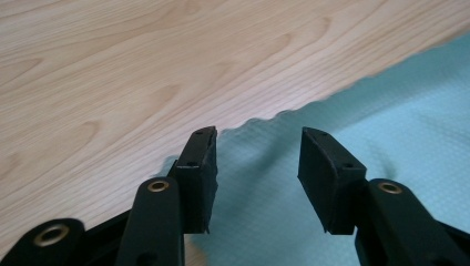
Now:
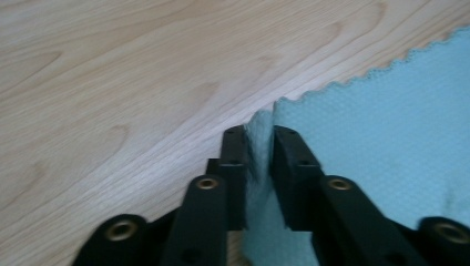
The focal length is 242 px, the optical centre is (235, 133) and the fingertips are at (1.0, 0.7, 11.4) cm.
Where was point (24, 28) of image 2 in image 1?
[9, 38]
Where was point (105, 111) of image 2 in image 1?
[79, 109]
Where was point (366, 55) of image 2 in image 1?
[311, 61]
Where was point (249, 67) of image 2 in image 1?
[208, 71]
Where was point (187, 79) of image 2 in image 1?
[153, 82]
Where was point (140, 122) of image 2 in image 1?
[109, 119]
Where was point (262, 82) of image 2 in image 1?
[218, 84]
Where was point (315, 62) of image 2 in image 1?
[266, 67]
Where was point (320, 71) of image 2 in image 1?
[270, 75]
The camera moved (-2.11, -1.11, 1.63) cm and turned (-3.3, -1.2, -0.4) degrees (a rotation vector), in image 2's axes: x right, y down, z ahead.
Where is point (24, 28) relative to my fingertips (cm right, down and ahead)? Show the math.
In image 1: (9, 38)
Lens distortion: small
Without the rotation = (9, 38) rotated by (3.3, 1.2, 0.4) degrees = (14, 22)
Parallax in x = 14 - 24 = -10 px
Pixels from centre = 14 - 235 = -221 px
Depth = (focal length * move right - pixels from centre * move ahead) / parallax = (242 * (-2.11) - (-221) * 1.63) / (-10) = (-510.62 - (-360.23)) / (-10) = -150.39 / (-10) = 15.0 cm
Right of the camera = (x - centre x) * depth / focal length = (24 - 235) * 15.0 / 242 = -13.1 cm
Down from the camera = (y - centre y) * depth / focal length = (28 - 133) * 15.0 / 242 = -6.5 cm
Offset = (right, down, depth) - fingertips = (-13.1, -6.5, 15.0) - (1.0, 0.7, 11.4) = (-14.1, -7.2, 3.6) cm
Between the fingers? no
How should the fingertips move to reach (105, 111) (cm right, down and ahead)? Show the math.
In image 1: (79, 109)
Lens distortion: small
Without the rotation = (79, 109) rotated by (3.3, 1.2, 0.4) degrees = (85, 94)
Parallax in x = 85 - 105 = -20 px
Pixels from centre = 85 - 235 = -150 px
Depth = (focal length * move right - pixels from centre * move ahead) / parallax = (242 * (-2.11) - (-150) * 1.63) / (-20) = (-510.62 - (-244.5)) / (-20) = -266.12 / (-20) = 13.3 cm
Right of the camera = (x - centre x) * depth / focal length = (105 - 235) * 13.3 / 242 = -7.1 cm
Down from the camera = (y - centre y) * depth / focal length = (111 - 133) * 13.3 / 242 = -1.2 cm
Offset = (right, down, depth) - fingertips = (-7.1, -1.2, 13.3) - (1.0, 0.7, 11.4) = (-8.1, -1.9, 1.9) cm
Between the fingers? no
